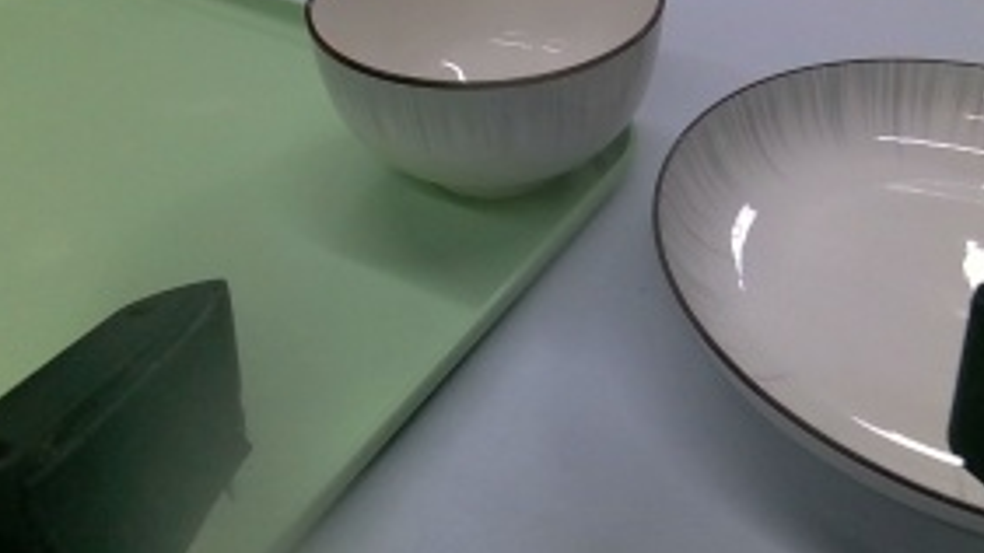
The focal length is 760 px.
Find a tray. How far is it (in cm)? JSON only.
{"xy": [71, 145], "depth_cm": 30.3}
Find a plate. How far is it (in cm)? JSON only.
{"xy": [880, 183], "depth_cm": 26.3}
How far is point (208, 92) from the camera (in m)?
0.328
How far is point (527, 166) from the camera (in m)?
0.230
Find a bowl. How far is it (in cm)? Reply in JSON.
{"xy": [484, 22], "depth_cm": 29.6}
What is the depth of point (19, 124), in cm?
31.6
